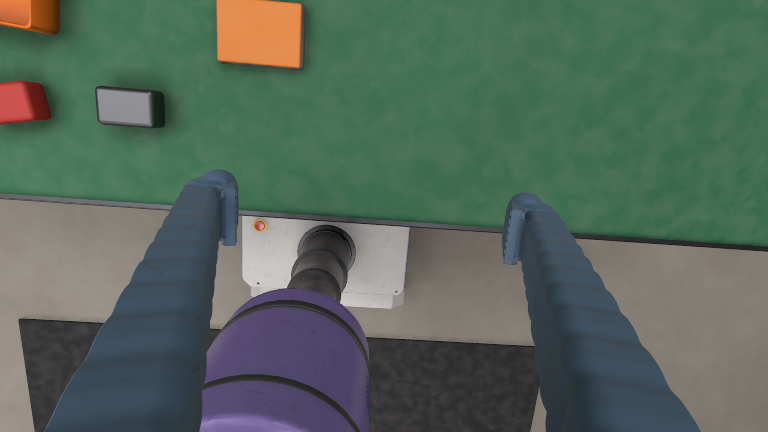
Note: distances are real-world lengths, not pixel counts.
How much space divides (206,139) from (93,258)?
4.219 feet

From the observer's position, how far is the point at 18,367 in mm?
1728

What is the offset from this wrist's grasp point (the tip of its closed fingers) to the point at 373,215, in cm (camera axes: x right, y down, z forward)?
(-1.1, 0.2, 44.4)

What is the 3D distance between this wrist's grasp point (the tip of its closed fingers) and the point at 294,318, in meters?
0.41

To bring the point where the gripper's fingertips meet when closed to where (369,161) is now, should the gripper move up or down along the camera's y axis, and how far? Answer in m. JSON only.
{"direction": "up", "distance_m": 0.093}

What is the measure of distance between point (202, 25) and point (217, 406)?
22.26 inches

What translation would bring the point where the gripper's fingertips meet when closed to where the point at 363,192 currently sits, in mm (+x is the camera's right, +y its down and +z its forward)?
(-29, -40, 431)

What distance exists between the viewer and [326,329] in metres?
0.66

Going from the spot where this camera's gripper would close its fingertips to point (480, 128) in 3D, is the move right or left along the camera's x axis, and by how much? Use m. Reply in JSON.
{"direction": "right", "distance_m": 0.175}

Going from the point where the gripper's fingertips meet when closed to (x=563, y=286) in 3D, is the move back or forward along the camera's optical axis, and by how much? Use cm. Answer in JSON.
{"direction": "back", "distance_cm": 15.7}

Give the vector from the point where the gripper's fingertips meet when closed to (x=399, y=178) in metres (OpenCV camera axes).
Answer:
(0.035, -0.064, 0.427)

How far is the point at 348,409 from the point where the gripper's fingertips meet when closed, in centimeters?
35.2

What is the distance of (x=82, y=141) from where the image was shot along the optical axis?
69.6 centimetres

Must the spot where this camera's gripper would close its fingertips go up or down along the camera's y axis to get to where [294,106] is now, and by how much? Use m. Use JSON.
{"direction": "up", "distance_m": 0.182}

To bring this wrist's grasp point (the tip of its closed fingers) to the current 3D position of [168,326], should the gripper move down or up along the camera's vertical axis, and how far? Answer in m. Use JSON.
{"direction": "down", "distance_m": 0.029}

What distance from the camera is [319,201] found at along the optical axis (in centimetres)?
73.5

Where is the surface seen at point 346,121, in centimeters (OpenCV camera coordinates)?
(-6.4, -16.2, 70.3)

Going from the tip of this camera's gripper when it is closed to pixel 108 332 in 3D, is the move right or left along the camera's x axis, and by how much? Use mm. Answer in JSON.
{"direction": "left", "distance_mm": 56}

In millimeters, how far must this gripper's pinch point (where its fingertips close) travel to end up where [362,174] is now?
430

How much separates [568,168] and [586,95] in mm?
127
